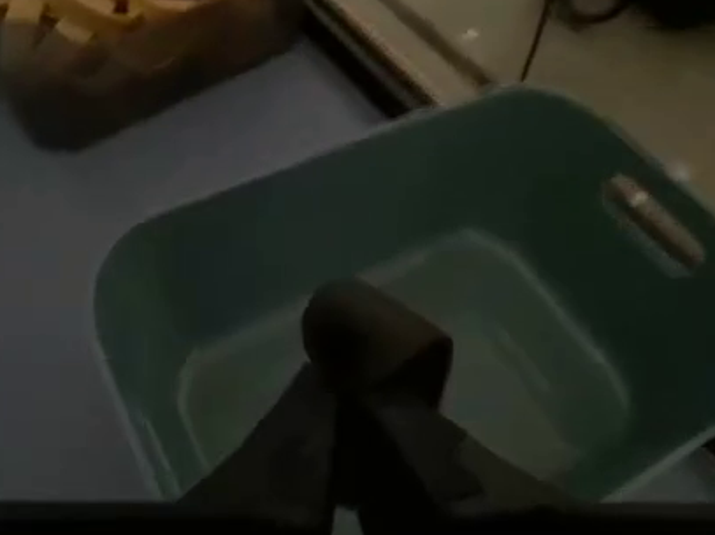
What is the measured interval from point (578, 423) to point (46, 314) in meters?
0.230

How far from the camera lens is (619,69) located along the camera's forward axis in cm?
187.4

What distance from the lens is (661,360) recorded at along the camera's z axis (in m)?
0.238

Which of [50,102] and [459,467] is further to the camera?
[50,102]

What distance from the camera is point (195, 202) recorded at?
0.589 ft

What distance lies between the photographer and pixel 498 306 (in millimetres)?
269

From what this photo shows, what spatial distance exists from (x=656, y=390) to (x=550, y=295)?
0.057 meters

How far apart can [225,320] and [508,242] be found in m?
0.139

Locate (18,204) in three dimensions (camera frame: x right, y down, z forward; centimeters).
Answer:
(-16.7, -3.2, 26.4)

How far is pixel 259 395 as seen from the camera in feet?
0.746

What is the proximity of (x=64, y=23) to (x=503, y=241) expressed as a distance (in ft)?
0.788

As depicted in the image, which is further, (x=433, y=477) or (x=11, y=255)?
(x=11, y=255)

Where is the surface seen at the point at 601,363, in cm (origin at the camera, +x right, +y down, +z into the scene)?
(10.4, 4.2, 25.6)

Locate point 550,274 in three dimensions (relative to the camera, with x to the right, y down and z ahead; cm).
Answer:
(8.7, 0.4, 27.2)

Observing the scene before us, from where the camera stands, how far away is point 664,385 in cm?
23.6

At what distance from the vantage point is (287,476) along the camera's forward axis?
0.202 feet

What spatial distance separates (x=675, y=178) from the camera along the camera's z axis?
0.721 feet

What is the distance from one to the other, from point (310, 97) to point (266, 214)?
156 mm

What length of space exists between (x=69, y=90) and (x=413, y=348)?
0.262 metres

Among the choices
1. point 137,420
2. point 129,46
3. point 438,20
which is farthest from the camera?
point 438,20

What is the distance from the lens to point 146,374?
0.185m

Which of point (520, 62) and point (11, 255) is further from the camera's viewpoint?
point (520, 62)

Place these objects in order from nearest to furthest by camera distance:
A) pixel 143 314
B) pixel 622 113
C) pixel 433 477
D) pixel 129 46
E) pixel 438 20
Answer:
pixel 433 477, pixel 143 314, pixel 129 46, pixel 622 113, pixel 438 20
